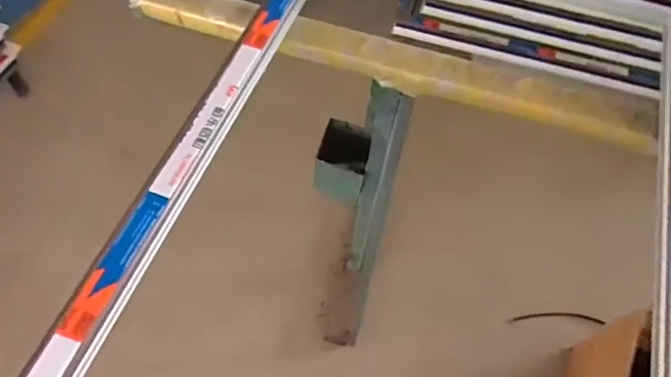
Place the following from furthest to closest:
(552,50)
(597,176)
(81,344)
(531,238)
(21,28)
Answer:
1. (21,28)
2. (552,50)
3. (531,238)
4. (597,176)
5. (81,344)

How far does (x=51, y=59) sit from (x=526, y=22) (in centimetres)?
167.0

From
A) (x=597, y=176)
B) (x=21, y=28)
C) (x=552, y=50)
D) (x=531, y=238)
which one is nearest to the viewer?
(x=597, y=176)

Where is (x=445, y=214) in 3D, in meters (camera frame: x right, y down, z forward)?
(0.330, 0.078, 1.550)

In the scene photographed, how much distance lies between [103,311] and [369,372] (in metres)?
1.047

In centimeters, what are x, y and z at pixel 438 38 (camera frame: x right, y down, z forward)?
(37.6, -54.4, 187.2)

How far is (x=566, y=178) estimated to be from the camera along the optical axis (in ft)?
4.446

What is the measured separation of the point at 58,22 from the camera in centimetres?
198.8

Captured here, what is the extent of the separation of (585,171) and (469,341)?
0.577 metres

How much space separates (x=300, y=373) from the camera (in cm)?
131.9

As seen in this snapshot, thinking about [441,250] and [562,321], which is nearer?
[562,321]

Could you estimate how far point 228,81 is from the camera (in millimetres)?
607

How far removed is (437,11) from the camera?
5.969 feet

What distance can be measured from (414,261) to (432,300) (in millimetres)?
128

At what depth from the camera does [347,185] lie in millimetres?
1035

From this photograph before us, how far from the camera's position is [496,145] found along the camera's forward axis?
1.442 m

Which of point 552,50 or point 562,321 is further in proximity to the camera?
point 552,50

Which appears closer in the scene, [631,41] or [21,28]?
[631,41]

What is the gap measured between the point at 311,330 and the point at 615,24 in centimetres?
123.7

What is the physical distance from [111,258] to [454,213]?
3.943 feet

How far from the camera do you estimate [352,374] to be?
54.22 inches

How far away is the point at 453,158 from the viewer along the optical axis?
59.18 inches

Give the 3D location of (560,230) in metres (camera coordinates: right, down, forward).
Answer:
(0.608, 0.115, 1.396)
